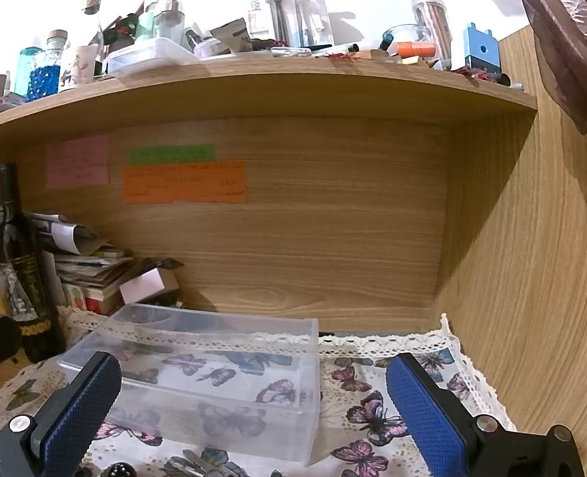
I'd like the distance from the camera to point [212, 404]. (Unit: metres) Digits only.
0.222
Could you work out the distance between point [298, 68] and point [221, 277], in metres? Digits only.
0.353
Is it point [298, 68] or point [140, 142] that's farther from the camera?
point [140, 142]
